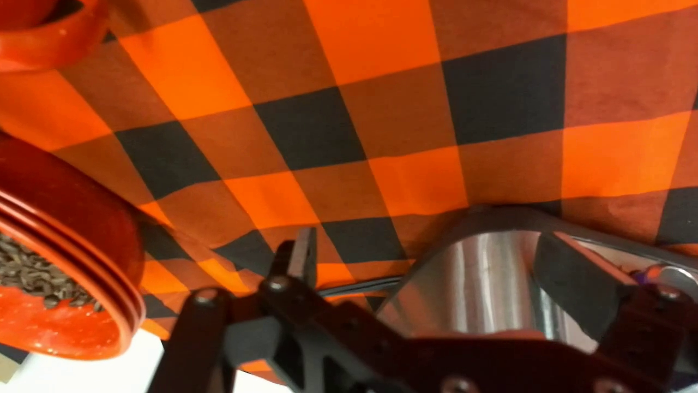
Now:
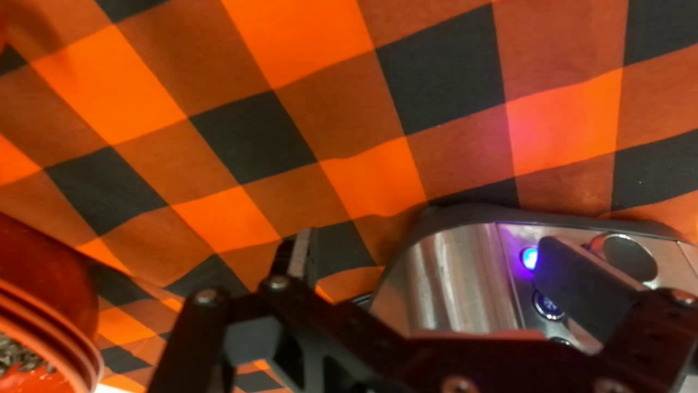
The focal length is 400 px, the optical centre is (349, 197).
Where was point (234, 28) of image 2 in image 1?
[310, 27]
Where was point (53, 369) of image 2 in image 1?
[100, 308]
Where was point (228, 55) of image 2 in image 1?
[300, 52]
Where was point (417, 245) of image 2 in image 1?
[454, 247]
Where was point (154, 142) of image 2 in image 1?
[217, 122]
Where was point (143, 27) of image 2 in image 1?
[225, 18]
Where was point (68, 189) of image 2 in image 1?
[134, 154]
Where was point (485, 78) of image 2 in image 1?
[547, 103]
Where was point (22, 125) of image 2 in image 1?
[101, 91]
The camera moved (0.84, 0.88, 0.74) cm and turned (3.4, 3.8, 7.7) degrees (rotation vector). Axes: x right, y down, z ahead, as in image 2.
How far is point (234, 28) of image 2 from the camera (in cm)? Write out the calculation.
Match in image 1: (310, 27)
Lens distortion: small
With the camera's turn undone = (310, 27) rotated by (-3.4, -3.8, -7.7) degrees = (264, 61)
Parallax in y = 61 - 28 = 33 px
Pixels from centre = 61 - 197 = -136 px
Depth = (focal length · move down - pixels from centre · move ahead) / parallax = (400 · 0.88 - (-136) · 0.74) / 33 = (352 - (-100.64)) / 33 = 452.64 / 33 = 13.7 cm
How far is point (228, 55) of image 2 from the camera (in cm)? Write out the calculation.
Match in image 1: (300, 52)
Lens distortion: small
With the camera's turn undone = (300, 52) rotated by (-3.4, -3.8, -7.7) degrees = (257, 86)
Parallax in y = 86 - 55 = 31 px
Pixels from centre = 86 - 197 = -111 px
Depth = (focal length · move down - pixels from centre · move ahead) / parallax = (400 · 0.88 - (-111) · 0.74) / 31 = (352 - (-82.14)) / 31 = 434.14 / 31 = 14.0 cm
